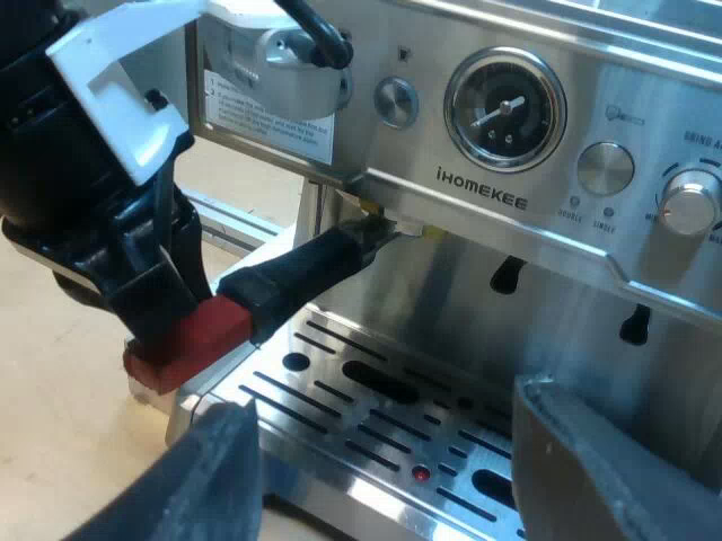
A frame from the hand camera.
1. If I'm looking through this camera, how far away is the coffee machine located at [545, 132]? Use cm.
About 25.7 centimeters
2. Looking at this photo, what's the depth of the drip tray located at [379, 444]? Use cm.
About 41.5 centimeters
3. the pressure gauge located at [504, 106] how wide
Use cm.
About 4.6 centimeters
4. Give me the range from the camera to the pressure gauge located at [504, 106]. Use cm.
About 26.0 centimeters
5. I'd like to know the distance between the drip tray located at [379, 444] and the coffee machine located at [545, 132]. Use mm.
About 228 millimeters
